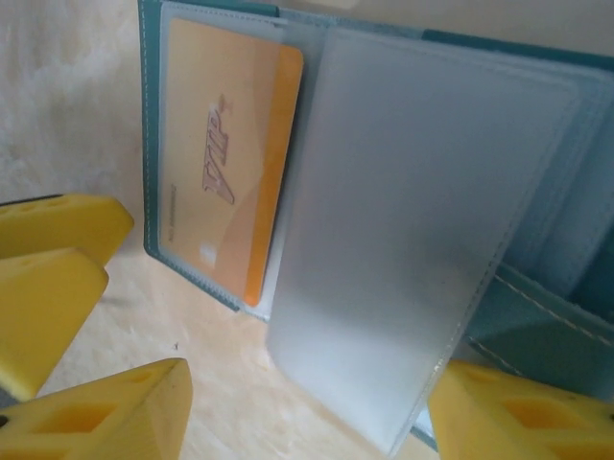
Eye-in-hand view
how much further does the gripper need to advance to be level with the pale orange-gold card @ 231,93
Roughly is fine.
5 centimeters.
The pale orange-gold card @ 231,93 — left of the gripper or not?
Yes.
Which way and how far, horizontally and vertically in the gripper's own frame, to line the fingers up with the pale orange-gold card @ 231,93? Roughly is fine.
2 centimeters left, 6 centimeters up.
